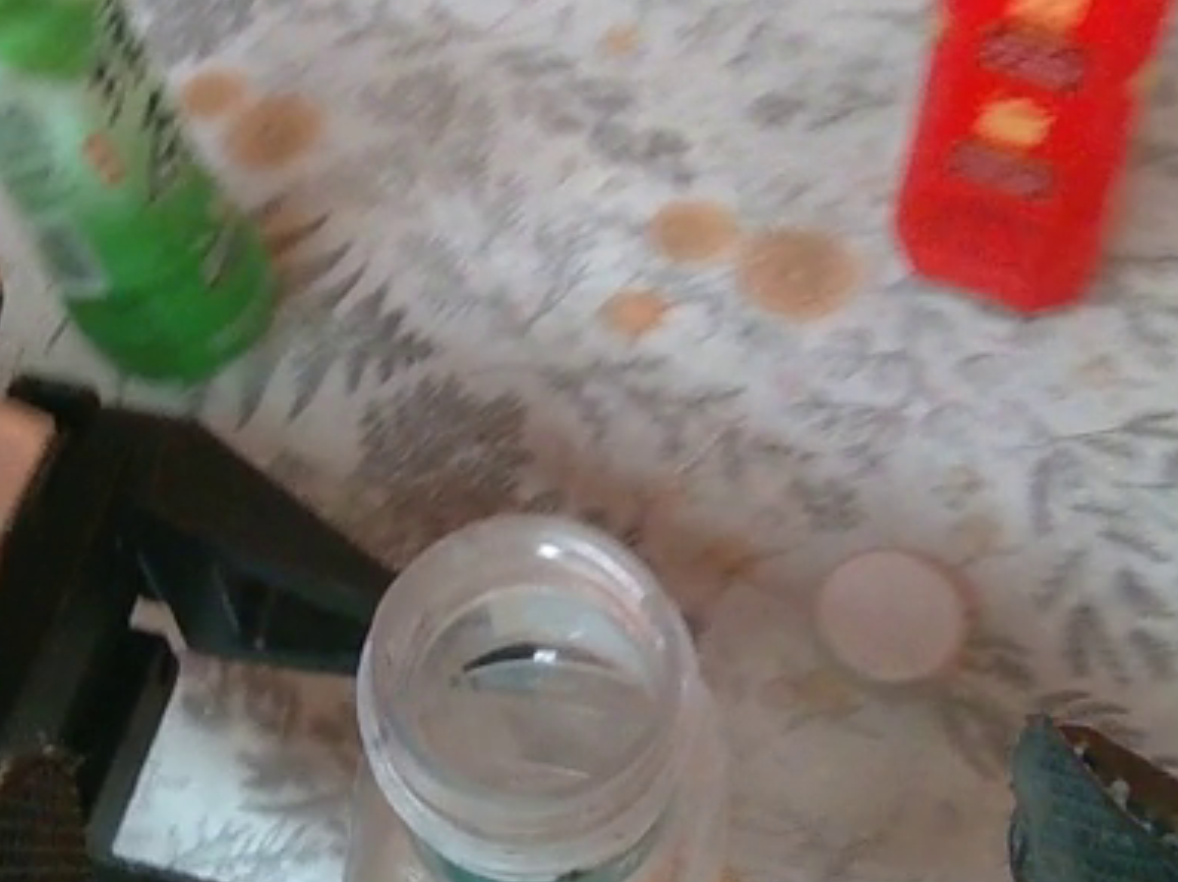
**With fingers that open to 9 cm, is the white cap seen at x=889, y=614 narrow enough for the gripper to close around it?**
yes

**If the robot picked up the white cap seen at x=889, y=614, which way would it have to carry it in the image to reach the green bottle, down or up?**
up

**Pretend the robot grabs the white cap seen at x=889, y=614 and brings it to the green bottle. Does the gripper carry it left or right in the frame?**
left

